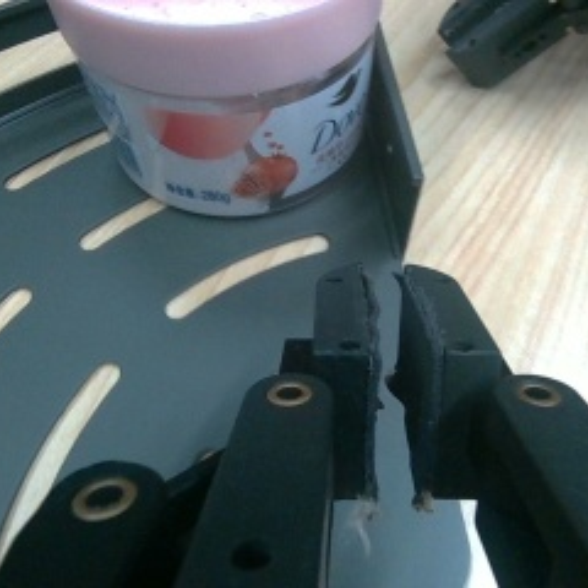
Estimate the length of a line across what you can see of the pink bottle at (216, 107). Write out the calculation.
Real size: about 8.1 cm
Opposite edges: (96, 107), (363, 107)
Apparent size = 363 - 96 = 267 px
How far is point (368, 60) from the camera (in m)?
0.16
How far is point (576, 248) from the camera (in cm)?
18.0
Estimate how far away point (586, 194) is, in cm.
19.4
